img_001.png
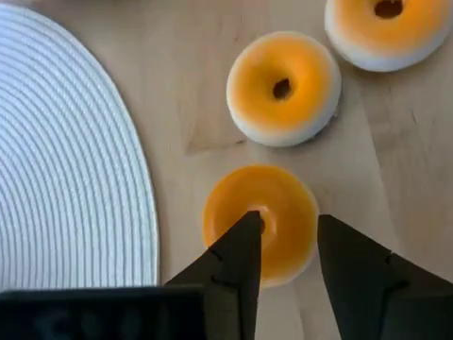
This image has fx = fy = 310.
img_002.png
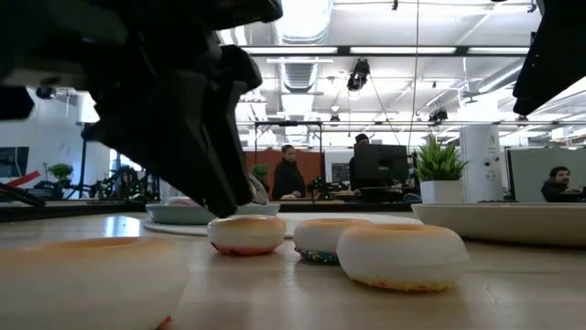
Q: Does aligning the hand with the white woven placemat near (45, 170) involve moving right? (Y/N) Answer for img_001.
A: N
